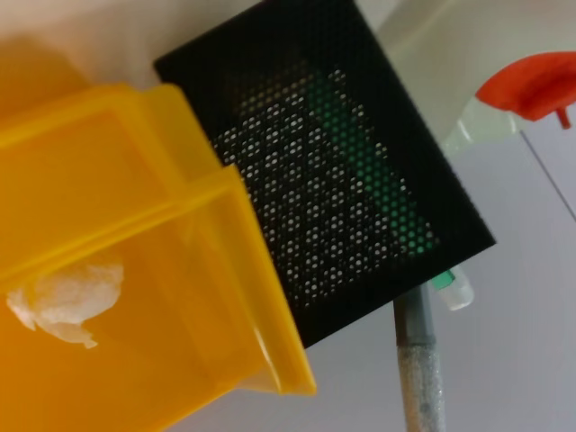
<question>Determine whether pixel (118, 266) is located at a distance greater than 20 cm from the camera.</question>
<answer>yes</answer>
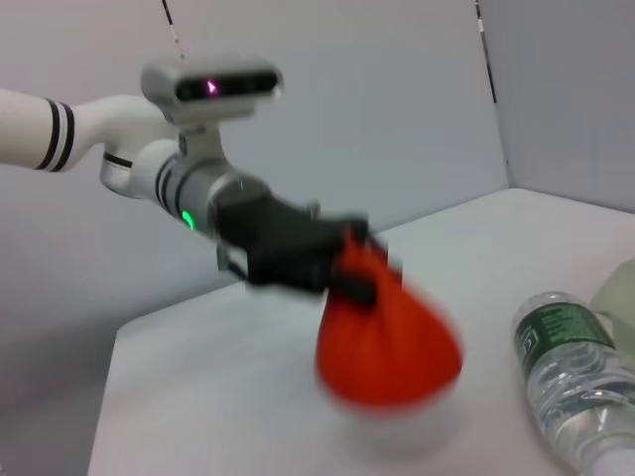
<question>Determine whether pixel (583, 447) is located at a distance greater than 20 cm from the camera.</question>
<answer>yes</answer>
